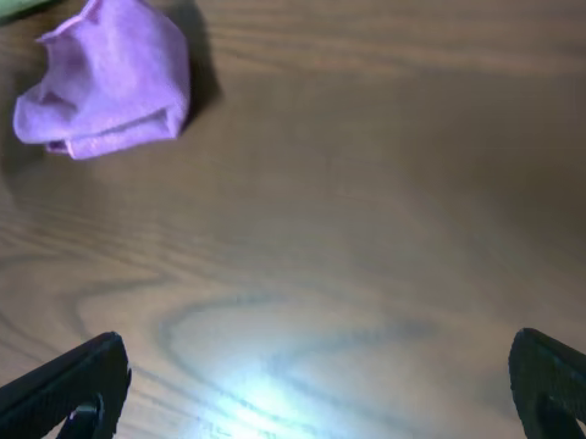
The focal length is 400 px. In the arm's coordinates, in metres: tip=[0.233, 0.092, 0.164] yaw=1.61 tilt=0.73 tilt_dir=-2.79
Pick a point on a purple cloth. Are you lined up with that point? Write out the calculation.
Purple cloth: at (108, 103)
Where the gripper would land if lowered straight down: (384, 338)
Error right in the picture: about -0.209 m
Error up in the picture: about 0.179 m
Picture right, in the arm's axes = (cos(yaw), sin(yaw)) = (cos(1.61), sin(1.61)) = (-0.039, 0.999)
Picture up, in the arm's axes = (-sin(yaw), cos(yaw)) = (-0.999, -0.039)
Move = error right * picture right + error up * picture up = -0.209 * (-0.039, 0.999) + 0.179 * (-0.999, -0.039) = (-0.171, -0.216) m
Target = tip + move = (0.233, 0.092) + (-0.171, -0.216) = (0.062, -0.124) m
Distance to move = sqrt((-0.171)^2 + (-0.216)^2) = 0.275 m
Lined up (within 0.02 m)? 0.275 >= 0.02, so no
